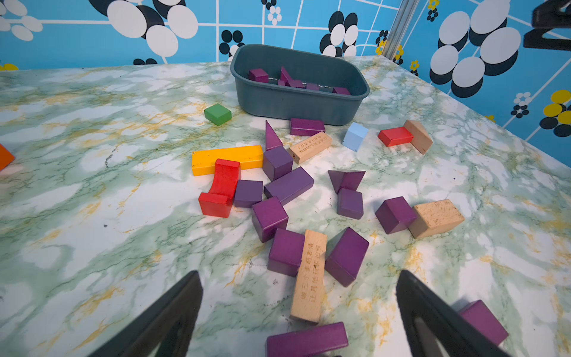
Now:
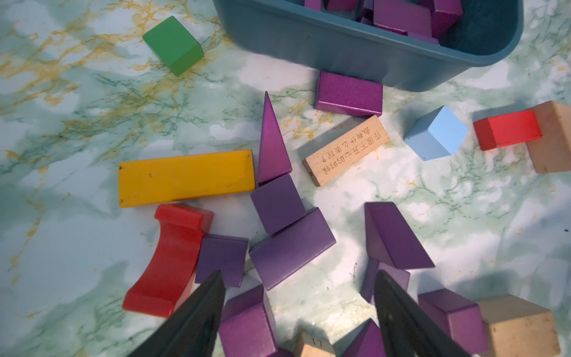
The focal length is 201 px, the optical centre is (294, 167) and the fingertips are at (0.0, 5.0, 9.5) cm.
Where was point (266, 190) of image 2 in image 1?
[272, 151]
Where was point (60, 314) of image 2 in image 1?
[145, 230]
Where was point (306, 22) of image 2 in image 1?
[280, 90]
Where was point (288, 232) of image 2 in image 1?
[285, 176]
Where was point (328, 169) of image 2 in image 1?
[302, 151]
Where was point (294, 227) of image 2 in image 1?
[289, 174]
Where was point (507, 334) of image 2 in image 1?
[426, 209]
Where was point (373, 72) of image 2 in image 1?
[316, 115]
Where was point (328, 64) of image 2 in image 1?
[293, 115]
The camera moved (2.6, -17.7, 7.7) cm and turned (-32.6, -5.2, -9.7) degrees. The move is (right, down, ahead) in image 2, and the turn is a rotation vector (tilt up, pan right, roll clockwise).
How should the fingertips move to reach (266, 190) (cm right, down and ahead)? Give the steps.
In image 1: (272, 151)
Lens distortion: small
With the camera's turn undone = (272, 151) rotated by (32.6, 5.2, 9.7) degrees = (303, 13)
Parallax in y = 13 − 190 = -177 px
Pixels from centre = 13 − 167 = -154 px
Depth = (focal length × move down − pixels from centre × move ahead) ÷ parallax = (201 × (-17.7) − (-154) × 7.7) ÷ (-177) = (-3557.7 − (-1185.8)) ÷ (-177) = -2371.9 ÷ (-177) = 13.4 cm
Right of the camera = (x − centre x) × depth ÷ focal length = (266 − 294) × 13.4 ÷ 201 = -1.9 cm
Down from the camera = (y − centre y) × depth ÷ focal length = (190 − 167) × 13.4 ÷ 201 = 1.5 cm
From the fingertips = (right, down, depth) − fingertips = (-1.9, 1.5, 13.4) − (0.0, 5.0, 9.5) = (-1.9, -3.5, 3.9) cm
Between the fingers? no
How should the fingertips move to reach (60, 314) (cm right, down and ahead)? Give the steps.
In image 1: (145, 230)
Lens distortion: small
With the camera's turn undone = (145, 230) rotated by (32.6, 5.2, 9.7) degrees = (170, 89)
Parallax in y = 89 − 314 = -225 px
Pixels from centre = 89 − 167 = -78 px
Depth = (focal length × move down − pixels from centre × move ahead) ÷ parallax = (201 × (-17.7) − (-78) × 7.7) ÷ (-225) = (-3557.7 − (-600.6)) ÷ (-225) = -2957.1 ÷ (-225) = 13.1 cm
Right of the camera ≈ -15.3 cm
Down from the camera ≈ 9.0 cm
From the fingertips = (right, down, depth) − fingertips = (-15.3, 9.0, 13.1) − (0.0, 5.0, 9.5) = (-15.3, 4.0, 3.6) cm
Between the fingers? no
